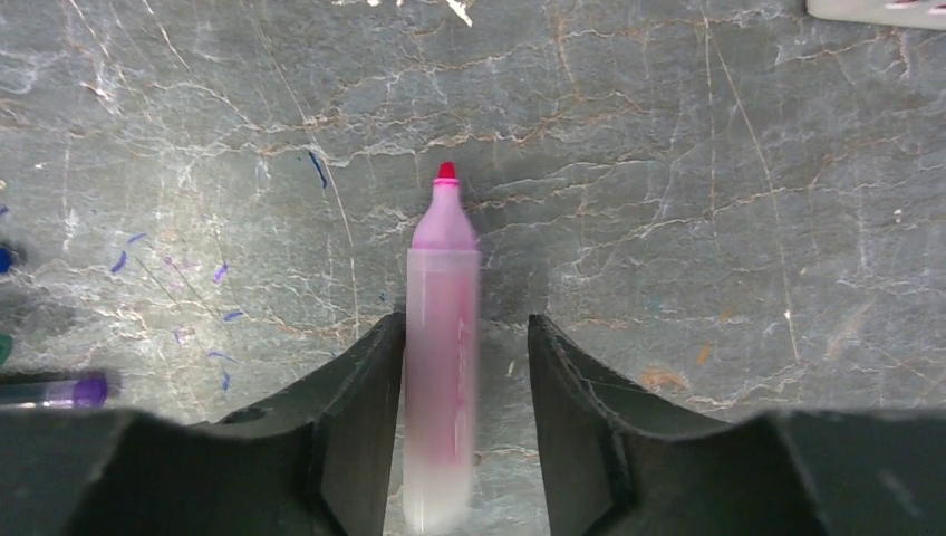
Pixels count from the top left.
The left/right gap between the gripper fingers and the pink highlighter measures 0.7 centimetres to the left.
